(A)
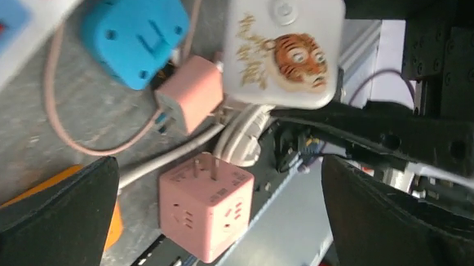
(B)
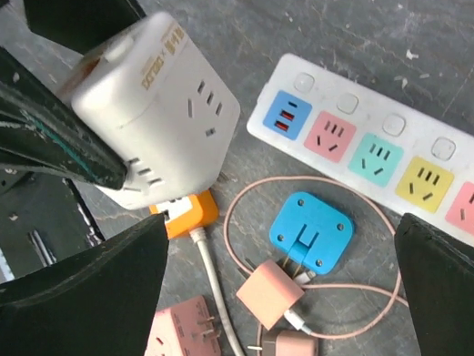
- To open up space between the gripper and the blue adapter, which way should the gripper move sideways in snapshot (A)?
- right
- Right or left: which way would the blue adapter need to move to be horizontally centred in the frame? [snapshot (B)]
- left
